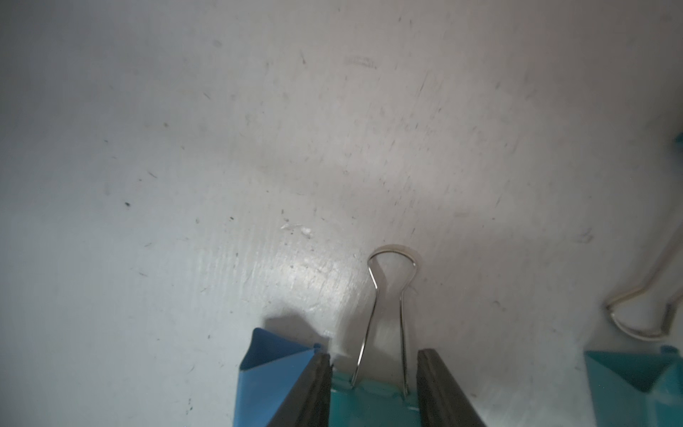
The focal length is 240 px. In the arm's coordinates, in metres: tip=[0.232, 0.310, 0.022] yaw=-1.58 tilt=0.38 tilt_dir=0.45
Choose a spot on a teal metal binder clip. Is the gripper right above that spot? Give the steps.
Teal metal binder clip: at (372, 400)
Spot straight below the gripper: (364, 344)
Error right in the image: about 0.004 m
Error up in the image: about -0.017 m
Image right, in the arm's axes = (cos(yaw), sin(yaw)) = (cos(-1.58), sin(-1.58)) = (-0.009, -1.000)
Image up, in the arm's axes = (-sin(yaw), cos(yaw)) = (1.000, -0.009)
Move = error right * image right + error up * image up = 0.004 * (-0.009, -1.000) + (-0.017) * (1.000, -0.009) = (-0.017, -0.004) m
Target = tip + move = (0.232, 0.310) + (-0.017, -0.004) = (0.215, 0.306) m
Distance to move = sqrt((-0.017)^2 + (-0.004)^2) = 0.017 m
Lined up (within 0.02 m)? 0.017 < 0.02, so yes
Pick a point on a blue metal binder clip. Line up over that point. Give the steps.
Blue metal binder clip: at (273, 360)
Spot straight below the gripper: (364, 344)
Error right in the image: about -0.035 m
Error up in the image: about -0.002 m
Image right, in the arm's axes = (cos(yaw), sin(yaw)) = (cos(-1.58), sin(-1.58)) = (-0.009, -1.000)
Image up, in the arm's axes = (-sin(yaw), cos(yaw)) = (1.000, -0.009)
Move = error right * image right + error up * image up = -0.035 * (-0.009, -1.000) + (-0.002) * (1.000, -0.009) = (-0.002, 0.035) m
Target = tip + move = (0.232, 0.310) + (-0.002, 0.035) = (0.230, 0.345) m
Distance to move = sqrt((-0.002)^2 + 0.035^2) = 0.035 m
Already lined up (within 0.02 m)? 0.035 >= 0.02, so no
